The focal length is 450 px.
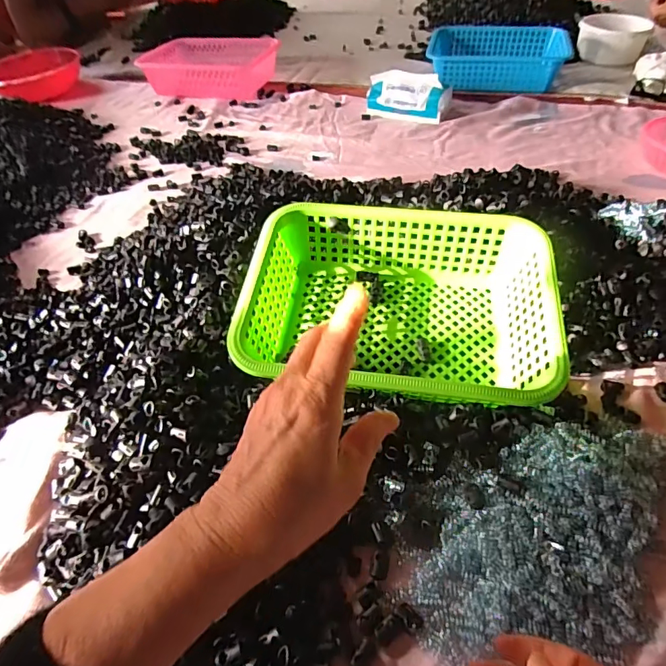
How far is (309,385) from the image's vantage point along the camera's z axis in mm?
244

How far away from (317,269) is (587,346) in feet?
1.045

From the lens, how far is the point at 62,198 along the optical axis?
2.603ft

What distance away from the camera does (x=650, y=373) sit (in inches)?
18.85

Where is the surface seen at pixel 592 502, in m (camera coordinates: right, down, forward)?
(0.210, 0.137, 0.368)

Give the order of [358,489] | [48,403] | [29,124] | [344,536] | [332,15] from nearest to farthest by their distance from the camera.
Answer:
[358,489], [344,536], [48,403], [29,124], [332,15]

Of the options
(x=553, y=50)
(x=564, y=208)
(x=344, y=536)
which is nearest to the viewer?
(x=344, y=536)

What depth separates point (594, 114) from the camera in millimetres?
926

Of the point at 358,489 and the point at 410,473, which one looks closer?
the point at 358,489

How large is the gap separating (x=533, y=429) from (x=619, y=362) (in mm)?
158

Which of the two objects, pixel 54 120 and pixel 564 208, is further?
pixel 54 120

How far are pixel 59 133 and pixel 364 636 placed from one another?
103.1cm

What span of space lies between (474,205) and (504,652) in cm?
46.1

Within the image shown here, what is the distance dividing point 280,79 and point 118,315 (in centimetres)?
87.0

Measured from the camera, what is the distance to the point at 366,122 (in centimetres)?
94.6

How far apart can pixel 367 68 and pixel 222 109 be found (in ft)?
1.316

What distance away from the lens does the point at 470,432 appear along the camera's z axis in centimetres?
40.7

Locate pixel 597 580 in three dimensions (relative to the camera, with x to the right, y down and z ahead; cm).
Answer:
(19.6, 18.3, 33.5)

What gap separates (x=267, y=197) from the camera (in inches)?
23.17

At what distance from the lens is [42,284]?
636 mm

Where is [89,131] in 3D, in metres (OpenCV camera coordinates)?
(-0.524, -0.434, 0.977)

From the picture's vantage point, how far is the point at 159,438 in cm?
40.2
